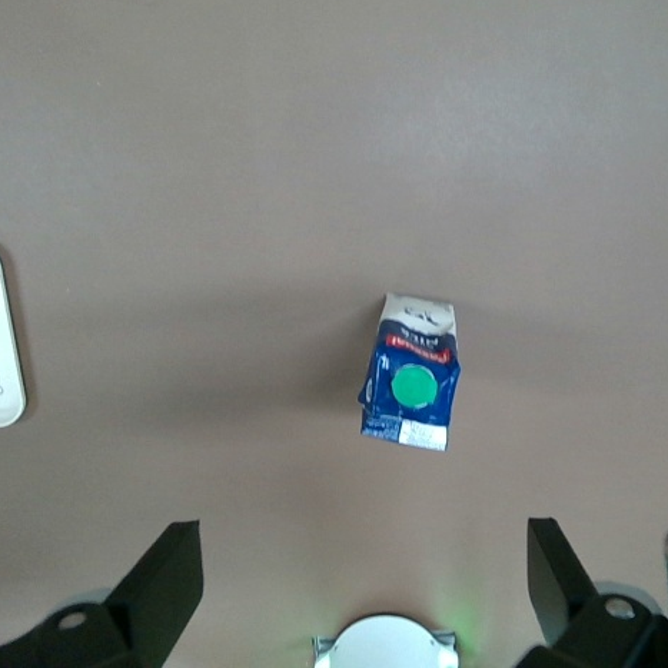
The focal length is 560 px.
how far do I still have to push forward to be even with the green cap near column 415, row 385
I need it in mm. The green cap near column 415, row 385 is 269 mm ahead.
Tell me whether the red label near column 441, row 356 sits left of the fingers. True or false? False.
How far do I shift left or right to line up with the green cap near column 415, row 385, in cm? 2.5 cm right to line up with the green cap near column 415, row 385.
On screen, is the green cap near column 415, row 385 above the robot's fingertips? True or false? True.
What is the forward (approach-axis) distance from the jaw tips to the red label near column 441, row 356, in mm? Close to 314 mm.
